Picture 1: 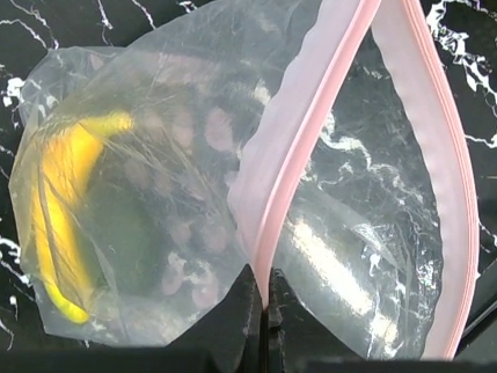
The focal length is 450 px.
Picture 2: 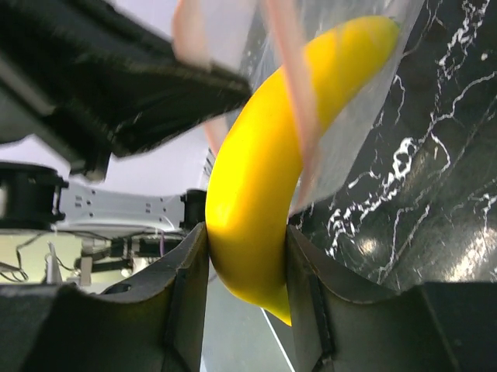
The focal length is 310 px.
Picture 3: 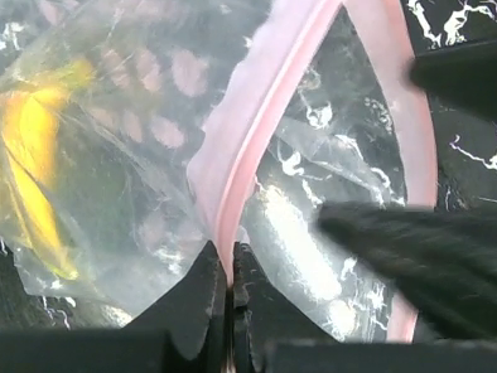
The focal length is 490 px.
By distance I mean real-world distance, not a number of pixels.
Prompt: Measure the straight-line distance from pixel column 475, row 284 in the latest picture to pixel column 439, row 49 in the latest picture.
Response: The real-world distance between pixel column 475, row 284 in the latest picture and pixel column 439, row 49 in the latest picture is approximately 8.6 centimetres.

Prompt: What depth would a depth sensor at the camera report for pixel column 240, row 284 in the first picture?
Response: The depth of pixel column 240, row 284 in the first picture is 12.2 centimetres.

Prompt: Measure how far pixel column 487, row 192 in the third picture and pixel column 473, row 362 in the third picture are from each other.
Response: The direct distance between pixel column 487, row 192 in the third picture and pixel column 473, row 362 in the third picture works out to 44.8 centimetres.

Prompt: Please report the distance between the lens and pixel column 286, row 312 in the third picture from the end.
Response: The camera sees pixel column 286, row 312 in the third picture from the end at a depth of 10.1 centimetres.

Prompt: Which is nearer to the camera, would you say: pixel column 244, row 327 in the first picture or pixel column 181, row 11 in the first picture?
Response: Of pixel column 244, row 327 in the first picture and pixel column 181, row 11 in the first picture, the one in front from the camera's view is pixel column 244, row 327 in the first picture.

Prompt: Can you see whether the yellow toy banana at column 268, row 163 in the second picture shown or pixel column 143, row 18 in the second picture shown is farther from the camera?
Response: Out of the yellow toy banana at column 268, row 163 in the second picture shown and pixel column 143, row 18 in the second picture shown, the one further from the camera is pixel column 143, row 18 in the second picture shown.

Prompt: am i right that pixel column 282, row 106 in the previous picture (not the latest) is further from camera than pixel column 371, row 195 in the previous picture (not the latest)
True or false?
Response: false

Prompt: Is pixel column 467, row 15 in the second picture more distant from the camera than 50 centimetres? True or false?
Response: false

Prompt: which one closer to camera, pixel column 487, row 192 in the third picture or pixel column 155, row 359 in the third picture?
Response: Of the two, pixel column 487, row 192 in the third picture and pixel column 155, row 359 in the third picture, the one nearest the camera is pixel column 155, row 359 in the third picture.

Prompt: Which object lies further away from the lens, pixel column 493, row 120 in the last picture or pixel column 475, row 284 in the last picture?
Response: Comparing pixel column 475, row 284 in the last picture and pixel column 493, row 120 in the last picture, the more distant object is pixel column 493, row 120 in the last picture.

